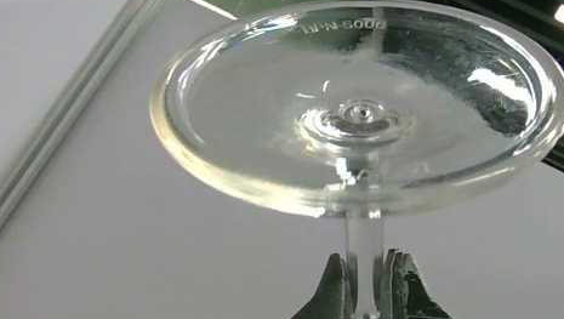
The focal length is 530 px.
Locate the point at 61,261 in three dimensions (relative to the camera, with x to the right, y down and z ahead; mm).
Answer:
(-315, 150, 819)

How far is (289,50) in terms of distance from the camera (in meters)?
0.16

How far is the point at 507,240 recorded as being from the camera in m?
0.70

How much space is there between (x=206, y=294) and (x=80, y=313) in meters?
0.18

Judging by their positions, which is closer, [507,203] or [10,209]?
[507,203]

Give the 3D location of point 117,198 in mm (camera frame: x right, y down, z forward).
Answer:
(-240, 60, 834)

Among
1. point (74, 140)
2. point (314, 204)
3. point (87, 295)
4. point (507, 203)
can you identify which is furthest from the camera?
point (74, 140)

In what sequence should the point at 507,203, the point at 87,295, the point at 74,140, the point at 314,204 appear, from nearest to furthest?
the point at 314,204 → the point at 507,203 → the point at 87,295 → the point at 74,140

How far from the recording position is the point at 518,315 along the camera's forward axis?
668 mm

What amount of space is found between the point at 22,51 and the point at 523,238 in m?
0.73

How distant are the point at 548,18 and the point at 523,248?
74.14 inches

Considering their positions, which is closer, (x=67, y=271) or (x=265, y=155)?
(x=265, y=155)

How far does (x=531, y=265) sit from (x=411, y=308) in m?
0.69

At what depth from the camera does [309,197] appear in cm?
11.4

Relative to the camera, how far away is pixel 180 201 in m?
0.82

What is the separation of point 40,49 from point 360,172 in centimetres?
78.2

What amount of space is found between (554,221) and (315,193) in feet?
2.32

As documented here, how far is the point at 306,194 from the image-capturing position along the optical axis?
0.11 metres

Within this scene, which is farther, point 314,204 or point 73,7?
point 73,7

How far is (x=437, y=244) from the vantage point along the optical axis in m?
0.71

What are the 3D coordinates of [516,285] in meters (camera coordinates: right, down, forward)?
(0.326, 0.176, 0.680)

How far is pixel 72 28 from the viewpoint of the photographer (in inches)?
32.93

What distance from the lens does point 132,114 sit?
87.1cm
